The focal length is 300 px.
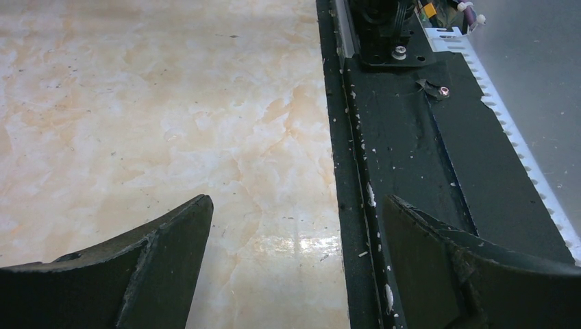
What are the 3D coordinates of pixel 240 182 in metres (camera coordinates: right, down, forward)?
(-0.037, 0.012, 0.200)

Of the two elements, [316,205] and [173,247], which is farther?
[316,205]

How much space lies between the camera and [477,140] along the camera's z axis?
22.3 cm

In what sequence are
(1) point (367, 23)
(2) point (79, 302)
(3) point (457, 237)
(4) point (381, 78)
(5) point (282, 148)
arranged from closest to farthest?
(2) point (79, 302), (3) point (457, 237), (5) point (282, 148), (4) point (381, 78), (1) point (367, 23)

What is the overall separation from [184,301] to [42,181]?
0.15 m

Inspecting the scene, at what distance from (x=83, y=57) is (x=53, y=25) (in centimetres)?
6.7

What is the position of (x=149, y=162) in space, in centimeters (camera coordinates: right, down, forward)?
(-10.2, -0.2, 20.6)

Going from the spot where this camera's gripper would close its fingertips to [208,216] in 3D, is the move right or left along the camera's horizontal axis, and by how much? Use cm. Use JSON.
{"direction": "left", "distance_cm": 4.3}

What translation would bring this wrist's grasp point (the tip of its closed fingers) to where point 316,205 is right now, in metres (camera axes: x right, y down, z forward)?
(0.014, 0.008, 0.045)

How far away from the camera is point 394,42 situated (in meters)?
0.27

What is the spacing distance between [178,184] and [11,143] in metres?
0.13

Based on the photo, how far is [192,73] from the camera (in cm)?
25.7

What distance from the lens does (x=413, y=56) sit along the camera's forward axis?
26.5cm

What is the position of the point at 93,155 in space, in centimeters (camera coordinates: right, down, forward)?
(-14.2, -0.6, 20.6)

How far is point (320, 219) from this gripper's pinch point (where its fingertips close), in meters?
0.04

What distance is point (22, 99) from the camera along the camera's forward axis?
0.760 ft

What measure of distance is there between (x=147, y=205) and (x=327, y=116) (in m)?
0.14

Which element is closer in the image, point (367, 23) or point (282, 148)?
point (282, 148)

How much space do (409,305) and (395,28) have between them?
24.3 cm

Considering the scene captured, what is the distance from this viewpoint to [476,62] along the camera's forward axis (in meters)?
0.28

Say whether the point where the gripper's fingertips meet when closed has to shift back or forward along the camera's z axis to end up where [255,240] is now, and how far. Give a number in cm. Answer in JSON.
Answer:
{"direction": "forward", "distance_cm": 3.0}

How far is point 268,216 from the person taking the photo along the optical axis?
18.8 centimetres

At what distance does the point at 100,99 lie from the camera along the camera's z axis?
0.775ft

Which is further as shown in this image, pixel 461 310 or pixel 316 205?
pixel 316 205

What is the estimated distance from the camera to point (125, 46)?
0.27 meters

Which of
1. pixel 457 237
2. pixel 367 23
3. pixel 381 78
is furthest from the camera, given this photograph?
pixel 367 23

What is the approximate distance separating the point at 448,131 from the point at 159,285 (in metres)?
0.22
